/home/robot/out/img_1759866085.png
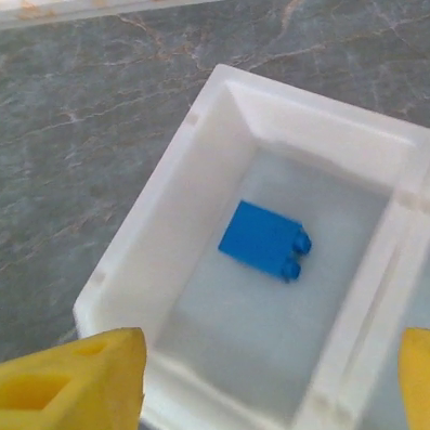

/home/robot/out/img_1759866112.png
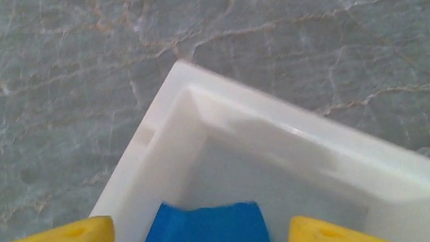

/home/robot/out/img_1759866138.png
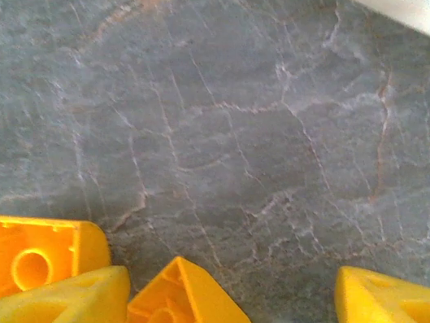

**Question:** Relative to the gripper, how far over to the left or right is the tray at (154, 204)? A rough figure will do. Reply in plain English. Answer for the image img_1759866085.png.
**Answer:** In the left-right direction, the tray at (154, 204) is displaced from the claw by 58 mm to the left.

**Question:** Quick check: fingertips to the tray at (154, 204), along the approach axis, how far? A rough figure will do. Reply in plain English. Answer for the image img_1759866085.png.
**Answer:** Measured along the approach axis, the fingertips are short of the tray at (154, 204) by 113 mm.

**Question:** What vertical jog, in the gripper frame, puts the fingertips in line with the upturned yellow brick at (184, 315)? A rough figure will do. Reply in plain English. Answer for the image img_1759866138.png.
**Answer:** From the hand camera's perspective, the upturned yellow brick at (184, 315) is offset from the gripper centerline by 6 mm down.

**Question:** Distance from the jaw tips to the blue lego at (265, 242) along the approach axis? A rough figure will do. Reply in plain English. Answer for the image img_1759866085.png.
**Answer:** Measured along the approach axis, the fingertips are short of the blue lego at (265, 242) by 127 mm.

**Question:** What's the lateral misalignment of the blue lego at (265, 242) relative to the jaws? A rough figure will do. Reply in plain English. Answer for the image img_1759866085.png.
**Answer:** The off-center distance of the blue lego at (265, 242) from the gripper centerline is 4 mm to the left.

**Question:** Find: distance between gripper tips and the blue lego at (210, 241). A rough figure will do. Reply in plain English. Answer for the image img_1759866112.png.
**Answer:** Distance from the claw tips to the blue lego at (210, 241) is estimated at 64 mm.

